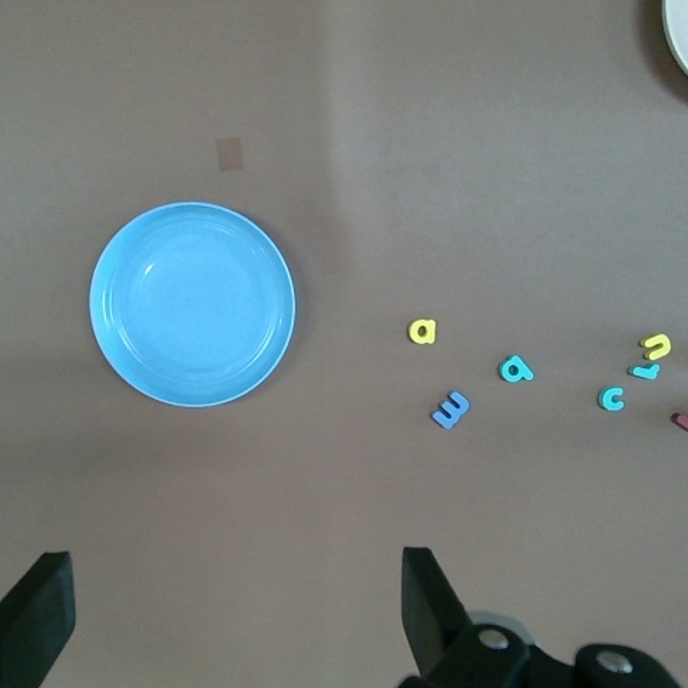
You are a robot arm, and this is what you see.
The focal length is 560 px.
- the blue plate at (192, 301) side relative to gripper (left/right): Left.
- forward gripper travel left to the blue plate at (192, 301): 0.398 metres.
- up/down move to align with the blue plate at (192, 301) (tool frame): Up by 0.076 metres.
